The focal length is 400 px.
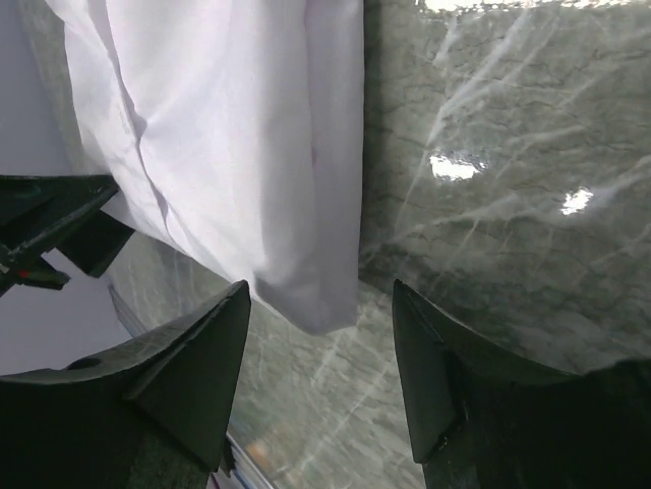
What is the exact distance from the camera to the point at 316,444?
0.917 ft

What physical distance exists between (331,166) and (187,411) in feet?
0.282

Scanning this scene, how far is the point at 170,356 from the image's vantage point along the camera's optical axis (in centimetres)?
8.1

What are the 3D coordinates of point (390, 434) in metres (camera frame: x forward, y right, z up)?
(0.205, 0.029, -0.099)

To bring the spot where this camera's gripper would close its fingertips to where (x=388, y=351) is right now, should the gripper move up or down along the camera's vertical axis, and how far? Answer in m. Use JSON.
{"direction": "down", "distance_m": 0.031}

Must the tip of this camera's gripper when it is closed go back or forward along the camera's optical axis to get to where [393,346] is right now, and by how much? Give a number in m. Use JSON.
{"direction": "forward", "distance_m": 0.029}

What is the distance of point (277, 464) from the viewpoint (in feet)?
1.187

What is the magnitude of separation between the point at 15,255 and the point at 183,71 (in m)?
0.194

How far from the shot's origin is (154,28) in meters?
0.156

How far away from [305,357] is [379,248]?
112 mm

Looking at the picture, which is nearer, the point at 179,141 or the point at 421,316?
the point at 421,316

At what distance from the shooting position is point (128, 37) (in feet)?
0.550

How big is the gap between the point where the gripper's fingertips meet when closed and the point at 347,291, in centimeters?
1.3

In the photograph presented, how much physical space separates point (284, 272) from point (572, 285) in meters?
0.090

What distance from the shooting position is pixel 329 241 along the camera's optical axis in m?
0.146

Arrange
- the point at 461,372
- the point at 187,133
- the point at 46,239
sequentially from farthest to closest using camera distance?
the point at 46,239 > the point at 187,133 > the point at 461,372

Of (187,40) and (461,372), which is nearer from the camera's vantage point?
(461,372)

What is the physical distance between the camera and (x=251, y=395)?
345mm

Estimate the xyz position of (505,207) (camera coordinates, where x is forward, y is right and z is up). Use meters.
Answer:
(0.117, 0.050, 0.010)

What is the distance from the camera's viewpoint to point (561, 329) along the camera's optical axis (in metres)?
0.117

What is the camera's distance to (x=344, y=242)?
149 millimetres

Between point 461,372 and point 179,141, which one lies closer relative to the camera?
point 461,372

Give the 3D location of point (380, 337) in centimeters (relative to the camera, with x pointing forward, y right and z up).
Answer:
(18.2, 2.2, -4.3)

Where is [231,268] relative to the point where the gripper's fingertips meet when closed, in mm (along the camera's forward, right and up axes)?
(16, -37, 8)

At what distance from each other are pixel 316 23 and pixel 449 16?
0.038 metres

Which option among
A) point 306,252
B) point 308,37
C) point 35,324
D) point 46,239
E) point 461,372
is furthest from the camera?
point 35,324

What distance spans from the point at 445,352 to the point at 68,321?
759 millimetres
